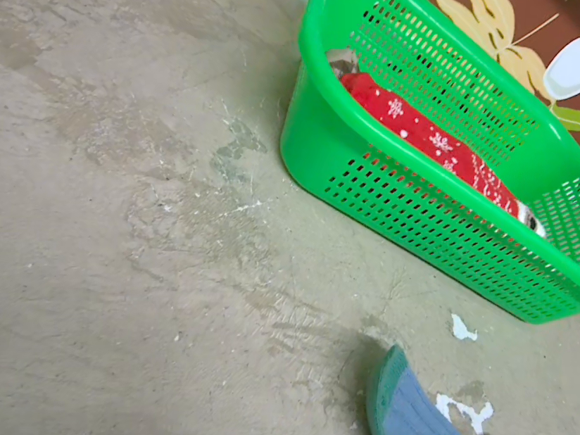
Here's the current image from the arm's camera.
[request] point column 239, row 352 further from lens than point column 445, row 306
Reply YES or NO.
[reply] NO.
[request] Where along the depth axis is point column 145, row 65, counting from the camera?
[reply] Approx. 34.3 cm.
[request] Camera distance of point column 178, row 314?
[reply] Approx. 25.7 cm.
